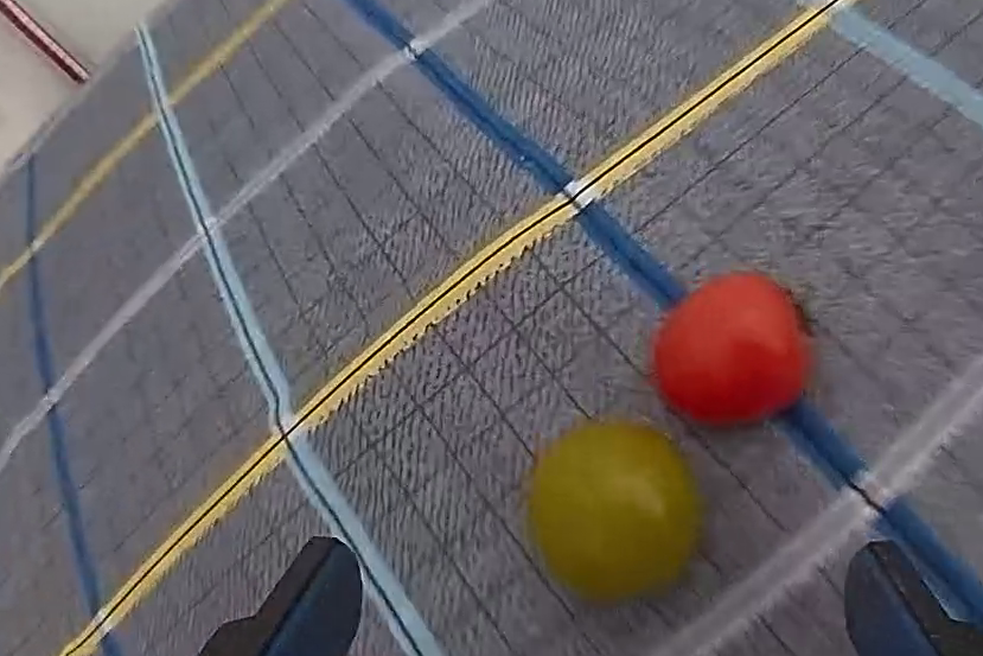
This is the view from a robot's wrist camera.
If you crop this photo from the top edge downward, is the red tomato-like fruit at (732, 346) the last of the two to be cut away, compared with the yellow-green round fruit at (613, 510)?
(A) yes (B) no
B

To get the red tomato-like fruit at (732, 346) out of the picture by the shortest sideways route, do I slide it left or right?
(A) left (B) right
B

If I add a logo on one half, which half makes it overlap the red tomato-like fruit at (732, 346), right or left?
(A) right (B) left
A

